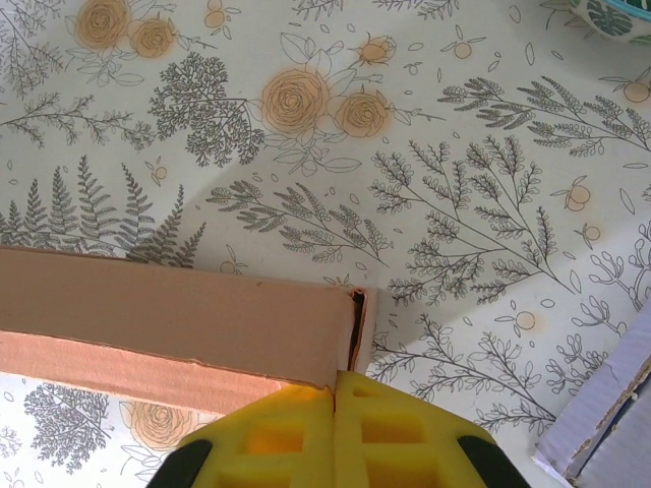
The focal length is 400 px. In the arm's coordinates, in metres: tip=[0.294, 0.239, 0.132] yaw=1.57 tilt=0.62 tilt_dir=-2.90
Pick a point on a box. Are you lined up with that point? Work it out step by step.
Box: pixel (204, 341)
Where the gripper would land if lowered straight down: (370, 346)
Gap right in the picture ≈ -0.031 m
Gap up in the picture ≈ 0.013 m
Picture right, in the arm's axes = (cos(yaw), sin(yaw)) = (cos(1.57), sin(1.57)) = (0.001, 1.000)
Picture up, in the arm's axes = (-sin(yaw), cos(yaw)) = (-1.000, 0.001)
Move = gap right × picture right + gap up × picture up = -0.031 × (0.001, 1.000) + 0.013 × (-1.000, 0.001) = (-0.013, -0.031) m
Target = tip + move = (0.294, 0.239) + (-0.013, -0.031) = (0.281, 0.208) m
Length of the move = √((-0.013)² + (-0.031)²) = 0.034 m
Lined up (within 0.02 m)? 0.034 ≥ 0.02, so no
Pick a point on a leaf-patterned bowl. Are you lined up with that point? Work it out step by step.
Leaf-patterned bowl: pixel (625, 22)
Where the gripper would land if lowered straight down: (370, 346)
Gap right in the picture ≈ 0.115 m
Gap up in the picture ≈ 0.136 m
Picture right, in the arm's axes = (cos(yaw), sin(yaw)) = (cos(1.57), sin(1.57)) = (0.001, 1.000)
Picture up, in the arm's axes = (-sin(yaw), cos(yaw)) = (-1.000, 0.001)
Move = gap right × picture right + gap up × picture up = 0.115 × (0.001, 1.000) + 0.136 × (-1.000, 0.001) = (-0.136, 0.115) m
Target = tip + move = (0.294, 0.239) + (-0.136, 0.115) = (0.158, 0.354) m
Length of the move = √((-0.136)² + 0.115²) = 0.178 m
Lined up (within 0.02 m)? 0.178 ≥ 0.02, so no
